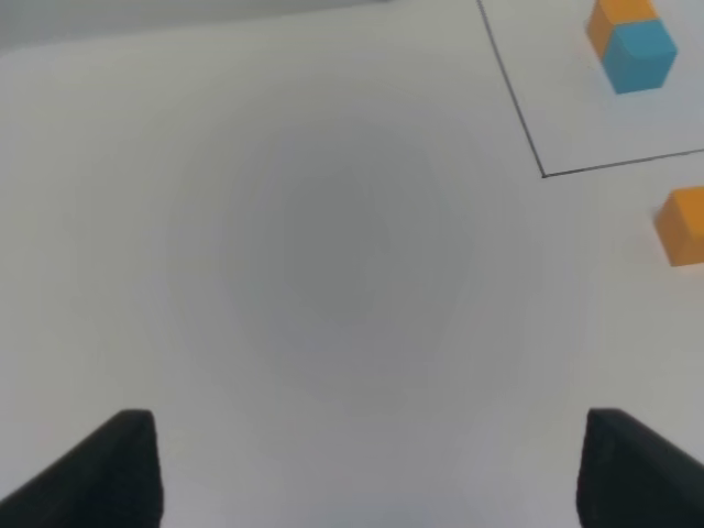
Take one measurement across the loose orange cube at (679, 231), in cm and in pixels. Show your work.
Actual size: about 5.1 cm
Edges: (679, 189), (679, 265)
Apparent size = 265 - 189 = 76 px
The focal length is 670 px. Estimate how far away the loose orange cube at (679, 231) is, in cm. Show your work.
Depth = focal length * actual size / apparent size = 670 * 5.1 / 76 = 45.0 cm
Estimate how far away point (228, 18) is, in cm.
61.8
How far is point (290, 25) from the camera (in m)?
0.609
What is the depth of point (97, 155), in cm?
54.6
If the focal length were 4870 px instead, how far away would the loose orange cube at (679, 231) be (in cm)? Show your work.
Depth = focal length * actual size / apparent size = 4870 * 5.1 / 76 = 326.8 cm
